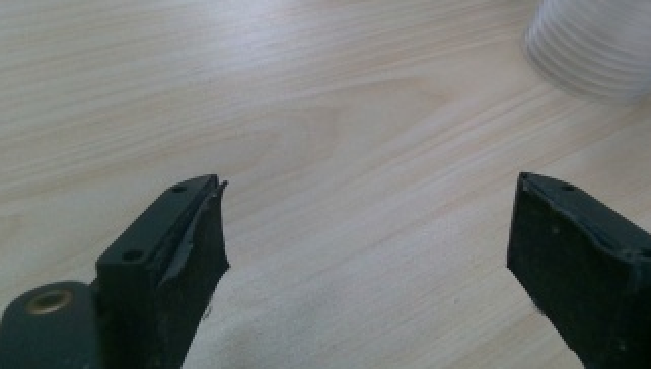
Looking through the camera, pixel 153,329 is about 2.6 inches away.
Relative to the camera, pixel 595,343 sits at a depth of 3.0 inches.
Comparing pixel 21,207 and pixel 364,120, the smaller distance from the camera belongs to pixel 21,207.
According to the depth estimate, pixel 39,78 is 7.4 inches from the camera.
